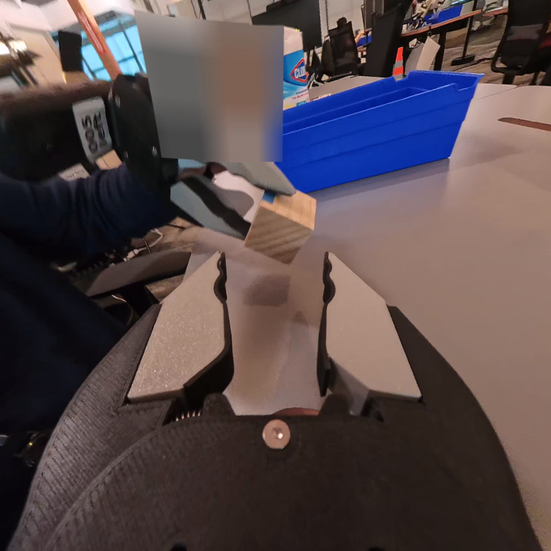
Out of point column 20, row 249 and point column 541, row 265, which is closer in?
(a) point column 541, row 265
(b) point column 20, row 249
(a)
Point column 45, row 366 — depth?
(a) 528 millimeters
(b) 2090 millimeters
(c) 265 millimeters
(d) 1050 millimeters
(c)
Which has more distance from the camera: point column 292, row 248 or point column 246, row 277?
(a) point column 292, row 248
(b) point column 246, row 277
(b)
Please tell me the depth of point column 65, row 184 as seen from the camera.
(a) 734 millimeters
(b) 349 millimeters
(b)
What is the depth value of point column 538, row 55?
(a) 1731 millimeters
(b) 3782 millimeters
(a)
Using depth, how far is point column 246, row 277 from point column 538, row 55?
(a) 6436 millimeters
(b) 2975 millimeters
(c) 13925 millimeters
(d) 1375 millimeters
(b)
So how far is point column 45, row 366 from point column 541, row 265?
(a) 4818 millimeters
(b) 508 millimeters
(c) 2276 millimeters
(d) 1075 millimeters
(b)
